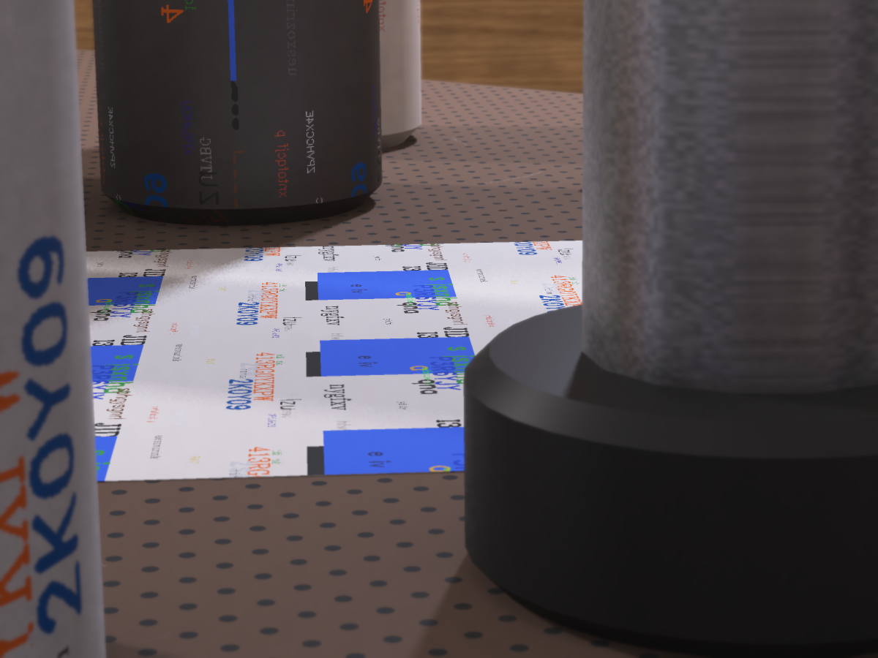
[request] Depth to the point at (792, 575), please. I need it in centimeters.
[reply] 30.4 centimetres
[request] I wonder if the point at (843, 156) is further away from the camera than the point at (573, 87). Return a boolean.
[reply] false
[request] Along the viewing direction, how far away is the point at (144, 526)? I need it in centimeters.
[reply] 37.1 centimetres
